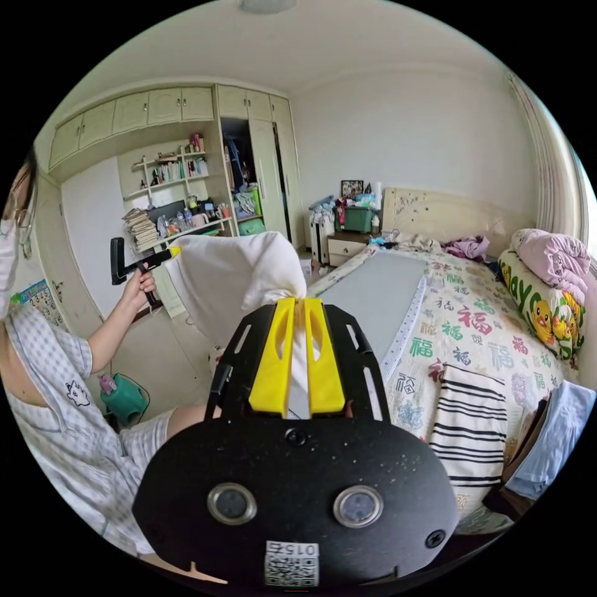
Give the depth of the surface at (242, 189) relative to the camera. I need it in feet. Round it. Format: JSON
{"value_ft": 7}

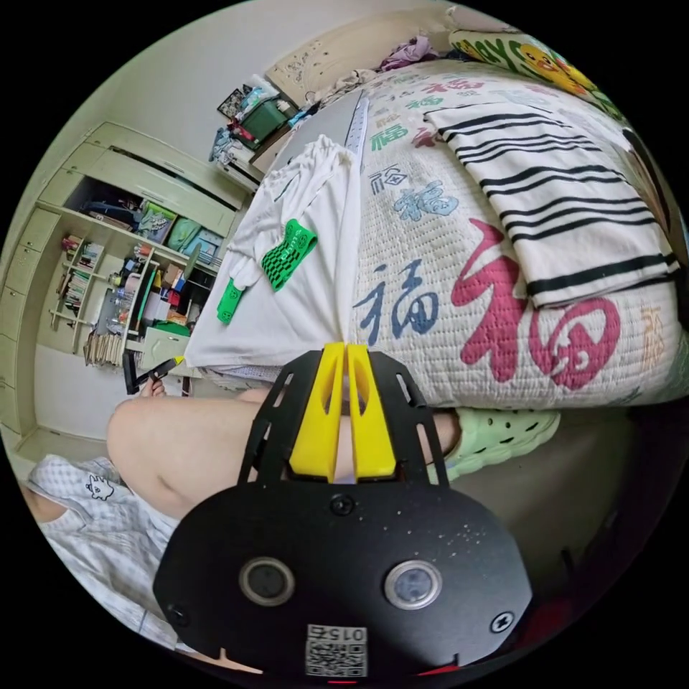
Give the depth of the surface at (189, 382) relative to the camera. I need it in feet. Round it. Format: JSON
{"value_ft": 8}

